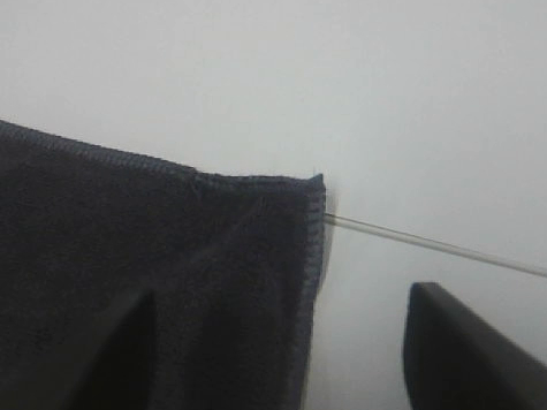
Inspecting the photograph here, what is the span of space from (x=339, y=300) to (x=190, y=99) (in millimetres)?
92

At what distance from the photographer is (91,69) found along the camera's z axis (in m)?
0.221

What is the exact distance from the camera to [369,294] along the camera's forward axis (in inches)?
7.26

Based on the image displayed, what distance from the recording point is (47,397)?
0.255 ft

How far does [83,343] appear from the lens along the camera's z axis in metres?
0.093

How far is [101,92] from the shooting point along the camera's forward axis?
0.707 feet

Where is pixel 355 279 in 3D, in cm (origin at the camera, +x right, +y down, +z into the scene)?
(2.6, 2.4, 18.6)

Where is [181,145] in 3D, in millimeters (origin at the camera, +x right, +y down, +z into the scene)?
(-33, -21, 205)

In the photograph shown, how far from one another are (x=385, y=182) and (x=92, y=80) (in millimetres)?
116

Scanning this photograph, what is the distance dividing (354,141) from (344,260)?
0.045 metres

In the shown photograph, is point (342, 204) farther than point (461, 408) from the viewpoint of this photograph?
Yes

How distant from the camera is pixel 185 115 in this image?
8.30 inches

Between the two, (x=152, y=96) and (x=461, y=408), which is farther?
(x=152, y=96)

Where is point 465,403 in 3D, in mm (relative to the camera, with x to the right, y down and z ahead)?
(30, 31, 92)

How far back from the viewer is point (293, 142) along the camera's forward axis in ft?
0.674

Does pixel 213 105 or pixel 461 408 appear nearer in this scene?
pixel 461 408

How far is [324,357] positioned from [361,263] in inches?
1.28

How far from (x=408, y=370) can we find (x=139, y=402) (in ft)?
0.178

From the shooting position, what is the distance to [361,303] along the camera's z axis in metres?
0.183

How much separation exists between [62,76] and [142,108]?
35mm

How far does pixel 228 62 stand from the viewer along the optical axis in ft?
0.731
